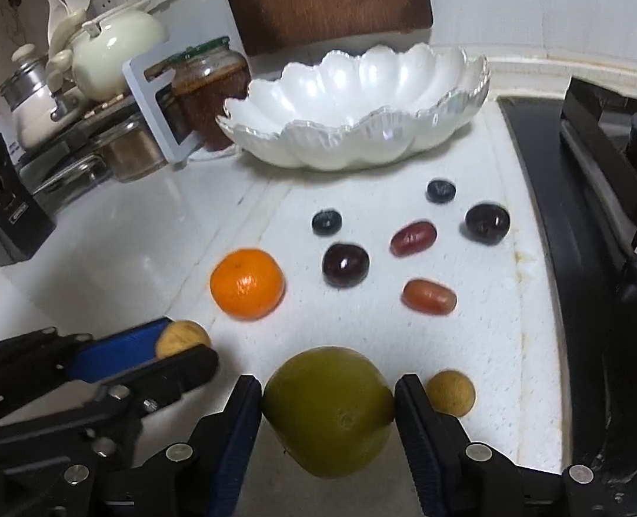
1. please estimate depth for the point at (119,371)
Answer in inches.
Approx. 5.7 inches
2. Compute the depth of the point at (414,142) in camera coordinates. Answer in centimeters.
Approx. 27.4 centimeters
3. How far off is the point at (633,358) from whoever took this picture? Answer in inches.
Approx. 4.9 inches
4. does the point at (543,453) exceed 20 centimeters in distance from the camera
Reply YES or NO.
NO
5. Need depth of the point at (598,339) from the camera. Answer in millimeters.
Approx. 140 millimeters
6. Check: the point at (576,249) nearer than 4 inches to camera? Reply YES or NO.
NO
